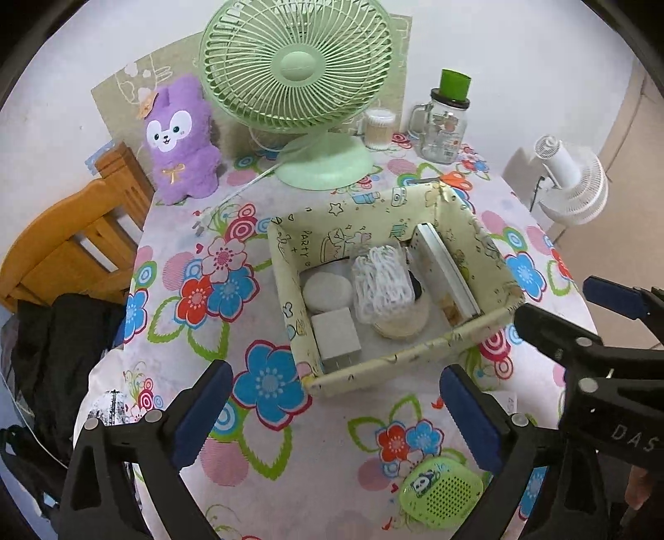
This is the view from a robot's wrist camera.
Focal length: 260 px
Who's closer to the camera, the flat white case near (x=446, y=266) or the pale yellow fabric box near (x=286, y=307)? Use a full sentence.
Between the flat white case near (x=446, y=266) and the pale yellow fabric box near (x=286, y=307), the one closer to the camera is the pale yellow fabric box.
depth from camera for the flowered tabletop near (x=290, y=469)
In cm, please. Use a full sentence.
Along the camera's viewing axis, the flowered tabletop near (x=290, y=469) is 20.4 cm out.
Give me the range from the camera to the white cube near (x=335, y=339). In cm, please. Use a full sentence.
The white cube near (x=335, y=339) lies at roughly 23.5 cm from the camera.
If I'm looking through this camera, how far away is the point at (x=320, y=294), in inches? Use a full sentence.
Along the camera's viewing axis, the point at (x=320, y=294) is 10.4 in out.
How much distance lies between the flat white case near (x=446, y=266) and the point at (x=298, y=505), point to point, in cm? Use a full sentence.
The estimated distance from the point at (x=298, y=505) to the flat white case near (x=446, y=266) is 29.1 cm.
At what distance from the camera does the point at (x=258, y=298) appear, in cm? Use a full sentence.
Seen from the camera, the point at (x=258, y=298) lies at a depth of 29.4 cm.
